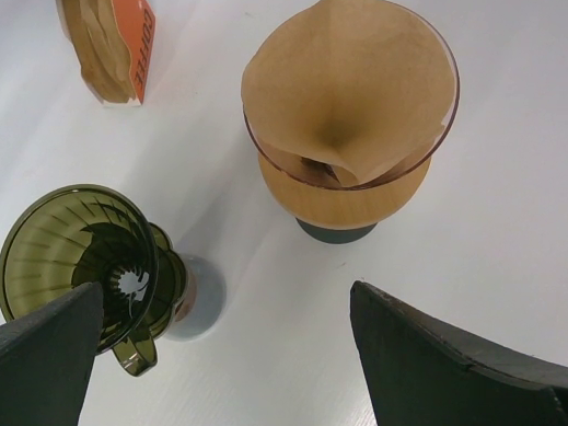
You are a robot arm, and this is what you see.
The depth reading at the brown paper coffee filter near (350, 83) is 27.2 cm.
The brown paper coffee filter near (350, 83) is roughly 11.1 cm across.
